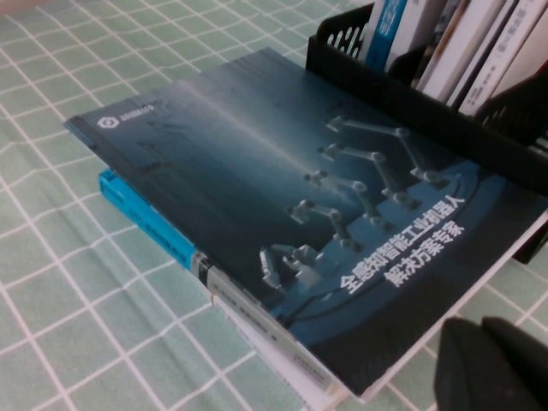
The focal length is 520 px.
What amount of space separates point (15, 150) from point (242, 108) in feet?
0.749

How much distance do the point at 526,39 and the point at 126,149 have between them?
33.1 centimetres

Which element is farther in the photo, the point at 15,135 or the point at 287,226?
the point at 15,135

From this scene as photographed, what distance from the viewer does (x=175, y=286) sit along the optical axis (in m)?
0.413

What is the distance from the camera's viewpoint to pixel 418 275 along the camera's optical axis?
0.353 metres

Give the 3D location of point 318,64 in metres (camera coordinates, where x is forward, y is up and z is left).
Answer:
(0.531, 0.150, -0.052)

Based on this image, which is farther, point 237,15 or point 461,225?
point 237,15

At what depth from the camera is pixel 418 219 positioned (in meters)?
0.393

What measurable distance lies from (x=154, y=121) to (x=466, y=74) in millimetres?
275

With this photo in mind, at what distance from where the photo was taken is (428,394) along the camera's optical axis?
1.205ft

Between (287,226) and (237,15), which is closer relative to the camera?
(287,226)

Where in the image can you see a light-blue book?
[141,213]

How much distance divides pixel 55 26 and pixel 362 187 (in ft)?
1.589

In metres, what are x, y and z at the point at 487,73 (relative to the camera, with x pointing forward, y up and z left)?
(0.434, 0.115, -0.183)

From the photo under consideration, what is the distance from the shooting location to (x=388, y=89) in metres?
0.479

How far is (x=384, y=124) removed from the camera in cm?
47.8

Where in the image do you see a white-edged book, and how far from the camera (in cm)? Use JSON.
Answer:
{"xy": [257, 325], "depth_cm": 34.8}

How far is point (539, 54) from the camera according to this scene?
1.438 feet

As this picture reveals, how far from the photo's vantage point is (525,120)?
498mm
